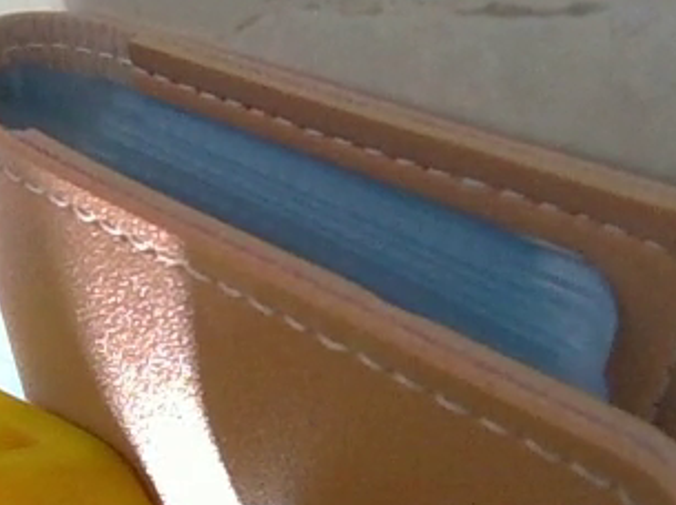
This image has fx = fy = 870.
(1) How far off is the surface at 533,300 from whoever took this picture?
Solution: 6.5cm.
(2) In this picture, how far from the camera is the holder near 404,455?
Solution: 6.3cm.
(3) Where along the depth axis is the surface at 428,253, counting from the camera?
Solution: 6.9cm.
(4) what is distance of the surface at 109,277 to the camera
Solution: 7.4cm.
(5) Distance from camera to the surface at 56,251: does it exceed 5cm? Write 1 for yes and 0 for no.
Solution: 1
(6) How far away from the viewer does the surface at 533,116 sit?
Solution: 6.8cm.
